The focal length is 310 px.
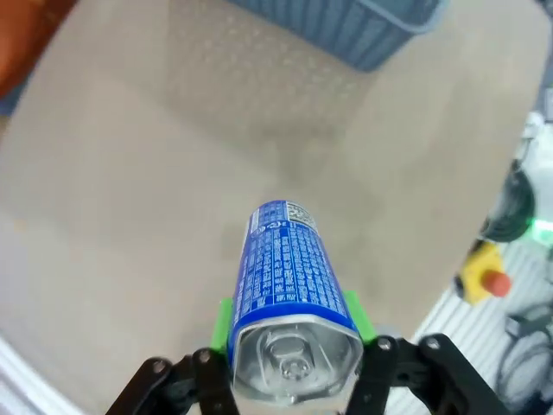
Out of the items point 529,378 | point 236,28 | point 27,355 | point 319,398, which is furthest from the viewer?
point 529,378

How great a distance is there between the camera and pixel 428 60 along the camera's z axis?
1.006 feet

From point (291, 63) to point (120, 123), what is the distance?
0.658 ft

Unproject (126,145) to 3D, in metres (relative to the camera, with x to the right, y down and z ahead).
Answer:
(-0.173, -0.086, 0.310)

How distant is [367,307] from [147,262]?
0.822ft

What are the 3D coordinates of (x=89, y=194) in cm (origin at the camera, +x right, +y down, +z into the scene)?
(-22.3, -3.3, 31.3)

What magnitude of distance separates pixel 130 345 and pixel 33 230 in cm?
19.7

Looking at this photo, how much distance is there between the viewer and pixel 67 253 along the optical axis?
320mm

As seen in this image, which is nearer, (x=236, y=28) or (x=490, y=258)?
(x=236, y=28)

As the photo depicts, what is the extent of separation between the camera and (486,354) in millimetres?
490

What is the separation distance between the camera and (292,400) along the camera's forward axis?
0.367 feet

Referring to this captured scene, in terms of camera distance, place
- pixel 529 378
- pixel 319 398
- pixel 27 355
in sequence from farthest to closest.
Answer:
pixel 529 378, pixel 27 355, pixel 319 398

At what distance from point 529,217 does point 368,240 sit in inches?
14.39

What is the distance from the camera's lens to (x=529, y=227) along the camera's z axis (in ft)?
1.439

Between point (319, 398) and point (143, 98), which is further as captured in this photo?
point (143, 98)

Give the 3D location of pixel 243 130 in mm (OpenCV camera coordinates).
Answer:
(-41, -97, 311)

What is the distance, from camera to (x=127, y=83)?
0.302 meters

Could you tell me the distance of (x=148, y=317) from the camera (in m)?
0.329

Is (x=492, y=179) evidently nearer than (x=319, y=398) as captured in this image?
No

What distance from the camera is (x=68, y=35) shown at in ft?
0.954

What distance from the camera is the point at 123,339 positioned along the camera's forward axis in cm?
33.2

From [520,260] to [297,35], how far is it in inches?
21.40

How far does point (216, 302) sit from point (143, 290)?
0.286 feet
